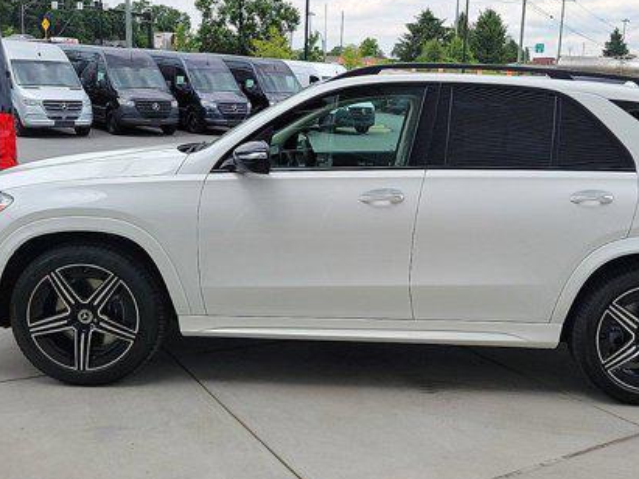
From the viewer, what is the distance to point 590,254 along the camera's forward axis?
4.06 meters

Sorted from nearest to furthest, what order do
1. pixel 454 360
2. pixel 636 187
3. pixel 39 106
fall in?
1. pixel 636 187
2. pixel 454 360
3. pixel 39 106

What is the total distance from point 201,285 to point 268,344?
103 centimetres

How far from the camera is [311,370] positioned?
4.75 m

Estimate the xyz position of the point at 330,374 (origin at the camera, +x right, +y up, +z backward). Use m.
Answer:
(0.06, -0.77, -4.70)

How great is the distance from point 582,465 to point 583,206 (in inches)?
50.8

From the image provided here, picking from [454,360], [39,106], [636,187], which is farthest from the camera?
[39,106]

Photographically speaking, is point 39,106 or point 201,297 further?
point 39,106

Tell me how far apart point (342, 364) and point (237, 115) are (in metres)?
21.2

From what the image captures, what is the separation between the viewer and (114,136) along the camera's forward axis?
23.8m

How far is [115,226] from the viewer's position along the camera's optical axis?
14.1 ft

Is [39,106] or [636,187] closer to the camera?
[636,187]

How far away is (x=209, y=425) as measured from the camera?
3.97 metres

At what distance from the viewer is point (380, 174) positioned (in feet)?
13.8

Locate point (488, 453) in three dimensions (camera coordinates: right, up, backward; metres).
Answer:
(0.77, -0.97, -3.66)

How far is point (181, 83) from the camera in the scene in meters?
25.8

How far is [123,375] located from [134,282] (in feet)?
1.71

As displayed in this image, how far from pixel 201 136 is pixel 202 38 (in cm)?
4630

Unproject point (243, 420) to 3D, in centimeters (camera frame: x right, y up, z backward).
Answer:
(-37, -88, -403)

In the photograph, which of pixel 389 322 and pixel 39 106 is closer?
pixel 389 322

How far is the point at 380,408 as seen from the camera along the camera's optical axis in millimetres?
4184

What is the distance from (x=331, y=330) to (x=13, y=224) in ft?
5.71

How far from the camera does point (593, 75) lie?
4503mm
